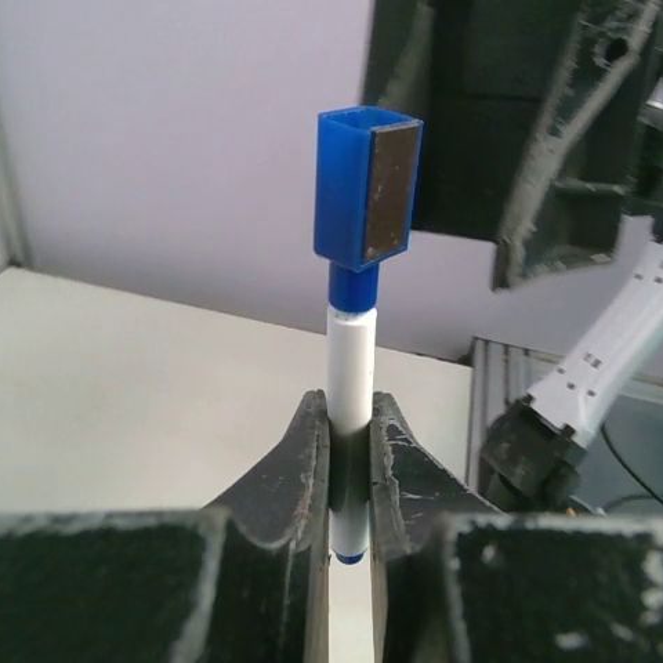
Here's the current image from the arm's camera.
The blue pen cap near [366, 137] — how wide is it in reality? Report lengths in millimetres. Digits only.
17
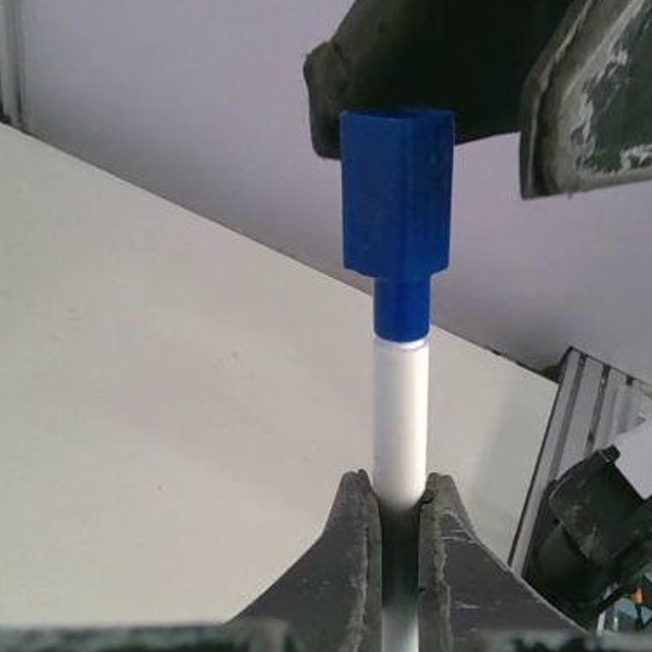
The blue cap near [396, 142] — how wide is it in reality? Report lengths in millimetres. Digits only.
15
